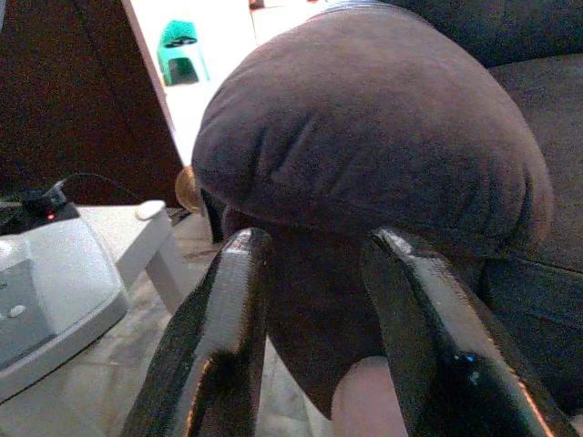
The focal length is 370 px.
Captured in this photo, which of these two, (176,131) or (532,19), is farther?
(176,131)

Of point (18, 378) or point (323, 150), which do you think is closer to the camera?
point (323, 150)

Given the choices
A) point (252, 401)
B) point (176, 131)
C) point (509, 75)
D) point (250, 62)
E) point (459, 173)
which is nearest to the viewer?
point (252, 401)

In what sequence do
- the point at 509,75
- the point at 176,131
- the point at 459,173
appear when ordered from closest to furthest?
the point at 459,173 < the point at 509,75 < the point at 176,131

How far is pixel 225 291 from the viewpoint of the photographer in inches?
2.64

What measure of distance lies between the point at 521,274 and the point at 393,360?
0.26 meters

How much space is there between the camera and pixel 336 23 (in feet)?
1.04

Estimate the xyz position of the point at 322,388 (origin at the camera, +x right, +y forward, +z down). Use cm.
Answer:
(3.3, 45.0, 21.3)

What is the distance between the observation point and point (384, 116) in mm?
221

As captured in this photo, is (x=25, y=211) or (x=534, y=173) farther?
(x=25, y=211)

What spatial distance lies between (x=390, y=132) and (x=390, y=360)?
16.0 centimetres

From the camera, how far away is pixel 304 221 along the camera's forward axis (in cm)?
25.5

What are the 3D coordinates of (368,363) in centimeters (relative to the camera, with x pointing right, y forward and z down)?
(7.2, 36.5, 14.8)

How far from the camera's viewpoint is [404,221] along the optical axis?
0.752 ft

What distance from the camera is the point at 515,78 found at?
0.53 metres

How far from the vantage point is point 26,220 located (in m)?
0.54

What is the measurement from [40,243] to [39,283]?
8.4 centimetres

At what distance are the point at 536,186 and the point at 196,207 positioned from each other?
93.4cm

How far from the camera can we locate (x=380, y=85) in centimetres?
23.2

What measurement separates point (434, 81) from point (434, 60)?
0.04 metres

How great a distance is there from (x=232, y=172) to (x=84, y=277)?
0.26m

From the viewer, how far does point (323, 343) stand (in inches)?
15.23

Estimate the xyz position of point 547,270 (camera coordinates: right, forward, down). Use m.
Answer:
(0.196, 0.286, 0.044)
